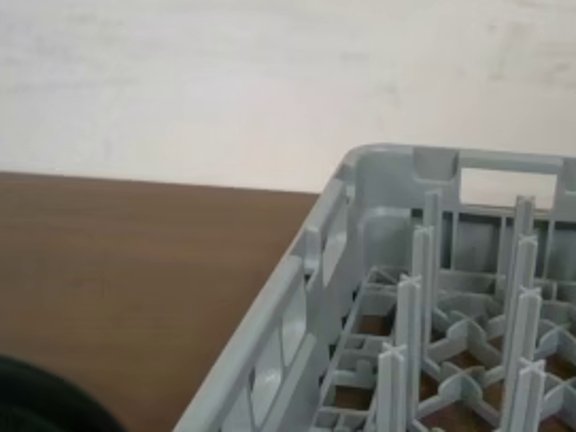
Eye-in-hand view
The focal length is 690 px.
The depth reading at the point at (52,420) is 36.6 cm.
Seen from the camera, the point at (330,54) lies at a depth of 58.7 cm.
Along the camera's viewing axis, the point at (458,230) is 45.9 cm out.
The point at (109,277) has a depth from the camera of 52.1 cm.
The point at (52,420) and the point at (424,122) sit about 37.2 cm from each other.
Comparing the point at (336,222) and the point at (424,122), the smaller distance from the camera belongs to the point at (336,222).
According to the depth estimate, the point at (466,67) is 55.9 cm from the camera.
